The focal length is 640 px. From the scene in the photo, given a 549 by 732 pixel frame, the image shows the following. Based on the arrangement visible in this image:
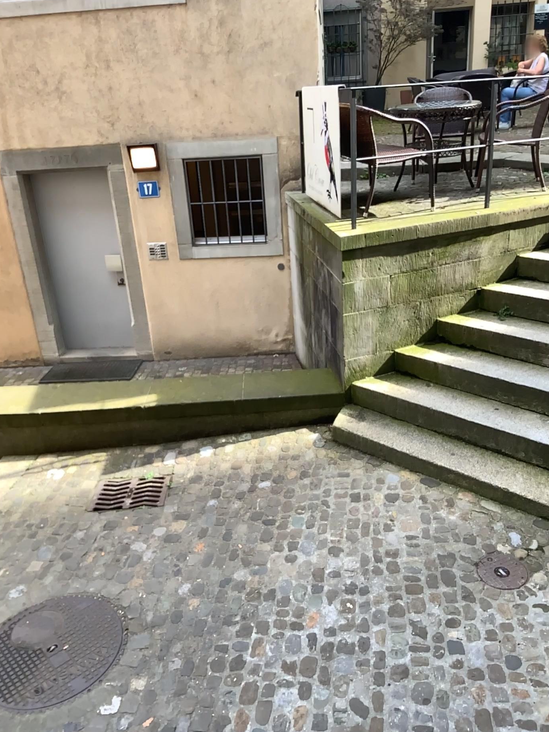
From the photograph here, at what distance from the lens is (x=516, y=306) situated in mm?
4800

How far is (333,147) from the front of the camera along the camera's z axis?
479cm

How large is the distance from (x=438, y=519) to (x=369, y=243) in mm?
1943

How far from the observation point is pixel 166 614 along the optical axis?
331 centimetres

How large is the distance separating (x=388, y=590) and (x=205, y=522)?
1.26m

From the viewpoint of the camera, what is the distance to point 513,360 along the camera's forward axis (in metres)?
4.52

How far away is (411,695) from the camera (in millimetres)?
2733

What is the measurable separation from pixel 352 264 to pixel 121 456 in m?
2.23

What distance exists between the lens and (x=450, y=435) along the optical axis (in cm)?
436

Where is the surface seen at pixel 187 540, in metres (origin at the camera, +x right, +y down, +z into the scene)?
(-0.53, 1.05, 3.87)

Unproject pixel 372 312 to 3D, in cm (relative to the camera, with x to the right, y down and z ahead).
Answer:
(72, -39, 469)

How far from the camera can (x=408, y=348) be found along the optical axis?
483cm

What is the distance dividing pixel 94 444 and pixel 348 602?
251 centimetres

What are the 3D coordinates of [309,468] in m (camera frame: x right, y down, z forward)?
(0.25, 0.71, 4.44)

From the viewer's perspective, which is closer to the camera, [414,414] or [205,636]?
[205,636]

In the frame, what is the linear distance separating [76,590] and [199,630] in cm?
79

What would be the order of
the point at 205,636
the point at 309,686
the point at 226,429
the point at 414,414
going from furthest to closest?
1. the point at 226,429
2. the point at 414,414
3. the point at 205,636
4. the point at 309,686

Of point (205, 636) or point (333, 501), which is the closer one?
point (205, 636)

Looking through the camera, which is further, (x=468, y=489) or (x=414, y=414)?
(x=414, y=414)

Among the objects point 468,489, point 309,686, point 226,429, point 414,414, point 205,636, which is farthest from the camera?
point 226,429

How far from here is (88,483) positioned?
4.54 m

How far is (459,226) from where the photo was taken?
469 centimetres

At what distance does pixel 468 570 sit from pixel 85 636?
78.3 inches
